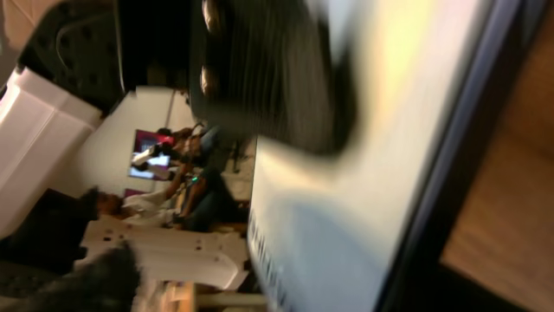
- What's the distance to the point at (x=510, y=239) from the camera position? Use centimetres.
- 25.2 cm
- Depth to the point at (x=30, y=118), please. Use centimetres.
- 19.1 cm
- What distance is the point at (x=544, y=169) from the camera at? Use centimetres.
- 24.0 cm
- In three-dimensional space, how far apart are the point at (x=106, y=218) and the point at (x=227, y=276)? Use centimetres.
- 16.3 cm
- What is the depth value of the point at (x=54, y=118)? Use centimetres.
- 19.3 cm
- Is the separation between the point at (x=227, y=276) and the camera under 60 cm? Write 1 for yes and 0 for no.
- 1
